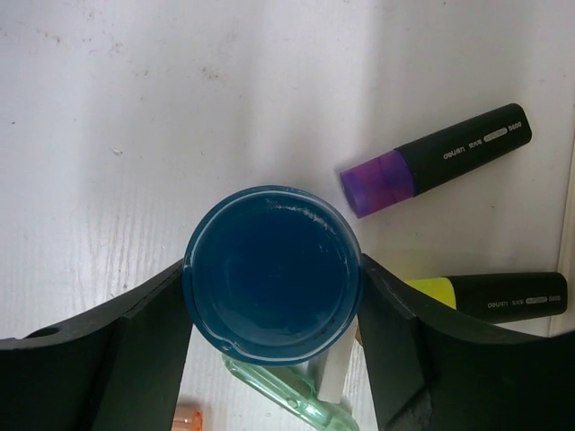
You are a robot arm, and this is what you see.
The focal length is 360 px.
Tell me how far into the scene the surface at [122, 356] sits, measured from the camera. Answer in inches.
The camera is 3.1 inches from the surface at [122, 356].
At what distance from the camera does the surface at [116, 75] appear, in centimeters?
It's 18.6 centimeters away.
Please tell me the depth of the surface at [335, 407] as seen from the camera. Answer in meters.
It's roughly 0.186 meters from the lens.
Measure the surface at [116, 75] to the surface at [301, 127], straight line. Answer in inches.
My estimate is 4.0 inches.
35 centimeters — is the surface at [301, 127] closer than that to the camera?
yes
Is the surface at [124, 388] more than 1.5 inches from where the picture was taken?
yes
